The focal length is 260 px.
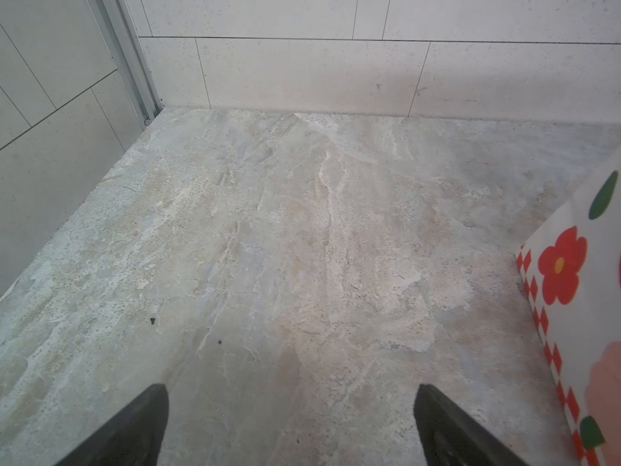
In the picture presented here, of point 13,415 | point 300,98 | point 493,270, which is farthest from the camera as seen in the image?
point 300,98

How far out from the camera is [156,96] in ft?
1.321

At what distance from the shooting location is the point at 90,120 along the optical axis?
313 mm

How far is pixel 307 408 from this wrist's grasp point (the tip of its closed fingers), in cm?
6.7

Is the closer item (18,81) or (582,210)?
(582,210)

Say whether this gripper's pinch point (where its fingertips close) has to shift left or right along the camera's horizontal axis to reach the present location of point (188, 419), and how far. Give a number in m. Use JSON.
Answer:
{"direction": "left", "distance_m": 0.061}

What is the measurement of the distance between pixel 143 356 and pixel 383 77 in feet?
1.360

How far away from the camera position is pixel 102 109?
1.076 feet

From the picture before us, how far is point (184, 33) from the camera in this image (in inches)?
14.08

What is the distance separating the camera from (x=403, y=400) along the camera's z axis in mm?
151

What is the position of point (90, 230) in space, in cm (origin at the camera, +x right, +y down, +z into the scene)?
(-20.3, -0.2, 22.4)

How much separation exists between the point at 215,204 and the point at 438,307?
21.0 centimetres

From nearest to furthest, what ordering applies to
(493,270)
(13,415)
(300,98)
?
(13,415) < (493,270) < (300,98)

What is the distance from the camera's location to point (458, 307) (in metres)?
0.192

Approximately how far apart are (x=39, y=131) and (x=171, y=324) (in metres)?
0.257

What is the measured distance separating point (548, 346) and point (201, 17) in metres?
0.474

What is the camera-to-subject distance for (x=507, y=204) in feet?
0.875

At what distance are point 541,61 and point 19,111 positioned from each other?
59.3 cm

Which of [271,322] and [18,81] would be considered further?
[18,81]

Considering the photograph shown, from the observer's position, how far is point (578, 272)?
0.156m

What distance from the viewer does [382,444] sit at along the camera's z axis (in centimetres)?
13.6

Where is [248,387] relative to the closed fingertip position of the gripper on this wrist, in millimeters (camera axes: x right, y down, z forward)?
(-30, 31, 59)

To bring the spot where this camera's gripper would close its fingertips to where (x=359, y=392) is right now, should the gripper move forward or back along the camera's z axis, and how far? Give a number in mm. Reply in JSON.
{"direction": "forward", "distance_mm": 62}

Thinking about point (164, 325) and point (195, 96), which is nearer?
point (164, 325)

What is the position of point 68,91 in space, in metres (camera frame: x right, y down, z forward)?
(-0.275, -0.151, 0.283)

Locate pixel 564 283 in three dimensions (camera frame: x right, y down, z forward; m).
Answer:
(0.150, 0.029, 0.165)

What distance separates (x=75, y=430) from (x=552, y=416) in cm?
26.8
